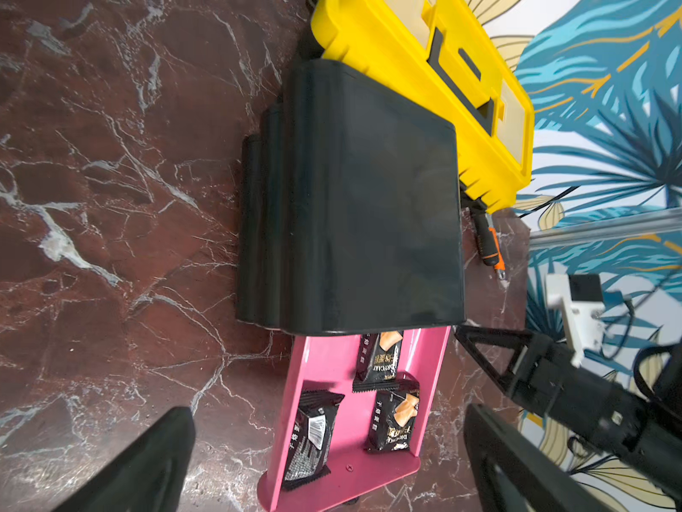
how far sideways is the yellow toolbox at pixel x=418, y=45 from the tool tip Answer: Close to 9.3 cm to the right.
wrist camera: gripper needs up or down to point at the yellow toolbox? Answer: Looks like up.
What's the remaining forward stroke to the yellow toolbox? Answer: 28.6 cm forward.
